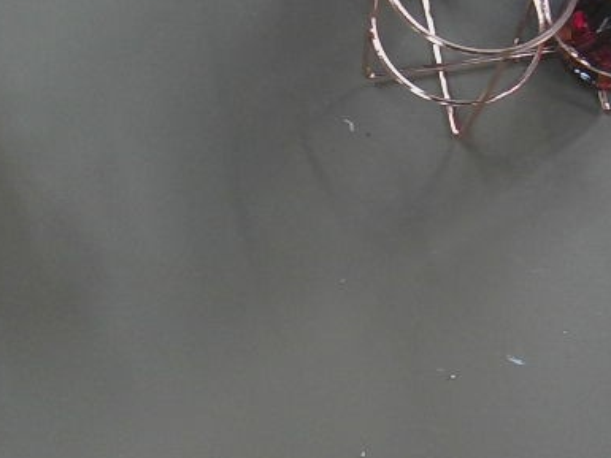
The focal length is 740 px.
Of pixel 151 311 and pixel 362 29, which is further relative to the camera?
pixel 362 29

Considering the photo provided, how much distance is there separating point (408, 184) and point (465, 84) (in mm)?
67

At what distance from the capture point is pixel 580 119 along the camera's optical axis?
15.99 inches

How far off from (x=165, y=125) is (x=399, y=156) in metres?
0.13

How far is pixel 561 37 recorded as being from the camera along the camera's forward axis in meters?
0.37

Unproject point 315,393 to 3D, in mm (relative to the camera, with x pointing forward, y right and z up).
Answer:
(382, 5, -85)

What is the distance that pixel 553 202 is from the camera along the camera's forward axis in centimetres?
39.8

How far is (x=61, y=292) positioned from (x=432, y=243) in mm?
195

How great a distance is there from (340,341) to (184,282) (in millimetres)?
87

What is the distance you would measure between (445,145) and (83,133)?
195 millimetres

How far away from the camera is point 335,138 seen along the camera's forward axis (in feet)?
1.34

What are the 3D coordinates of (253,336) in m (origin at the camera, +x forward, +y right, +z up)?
(0.389, -0.027, -0.056)

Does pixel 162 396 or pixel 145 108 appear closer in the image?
pixel 162 396

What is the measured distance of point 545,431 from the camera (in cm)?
37.5

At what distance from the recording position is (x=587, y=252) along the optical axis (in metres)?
0.39

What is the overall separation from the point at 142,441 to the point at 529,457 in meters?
0.20

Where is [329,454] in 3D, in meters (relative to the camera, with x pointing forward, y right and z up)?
(0.376, 0.012, -0.115)

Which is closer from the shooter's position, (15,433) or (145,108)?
(15,433)

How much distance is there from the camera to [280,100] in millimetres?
412

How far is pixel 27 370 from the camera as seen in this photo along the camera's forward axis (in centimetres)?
38.9

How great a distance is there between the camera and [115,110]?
1.356 ft
